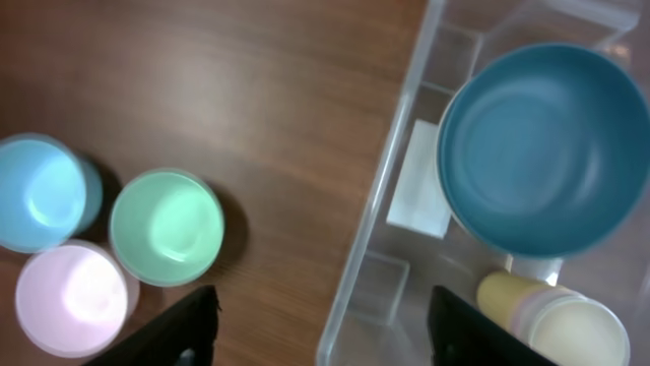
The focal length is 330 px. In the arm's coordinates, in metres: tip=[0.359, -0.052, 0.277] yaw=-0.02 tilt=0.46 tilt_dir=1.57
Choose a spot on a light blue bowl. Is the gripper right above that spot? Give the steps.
Light blue bowl: at (51, 183)
Going straight down, the gripper lands at: (326, 213)
Error right in the image ≈ -0.326 m
Error up in the image ≈ 0.032 m
Image right, in the arm's axes = (cos(yaw), sin(yaw)) = (cos(-0.02), sin(-0.02)) = (1.000, -0.020)
Image up, in the arm's axes = (-sin(yaw), cos(yaw)) = (0.020, 1.000)
Move = error right * image right + error up * image up = -0.326 * (1.000, -0.020) + 0.032 * (0.020, 1.000) = (-0.325, 0.039) m
Goal = tip + move = (0.359, -0.052) + (-0.325, 0.039) = (0.034, -0.013) m
Length of the move = sqrt((-0.325)^2 + 0.039^2) = 0.327 m
Lined up (within 0.02 m)? 0.327 >= 0.02, so no
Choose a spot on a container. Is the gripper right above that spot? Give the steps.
Container: at (168, 223)
Going straight down, the gripper lands at: (326, 213)
Error right in the image ≈ -0.187 m
Error up in the image ≈ -0.013 m
Image right, in the arm's axes = (cos(yaw), sin(yaw)) = (cos(-0.02), sin(-0.02)) = (1.000, -0.020)
Image up, in the arm's axes = (-sin(yaw), cos(yaw)) = (0.020, 1.000)
Move = error right * image right + error up * image up = -0.187 * (1.000, -0.020) + (-0.013) * (0.020, 1.000) = (-0.187, -0.009) m
Goal = tip + move = (0.359, -0.052) + (-0.187, -0.009) = (0.172, -0.061) m
Length of the move = sqrt((-0.187)^2 + (-0.009)^2) = 0.187 m
Lined up (within 0.02 m)? 0.187 >= 0.02, so no
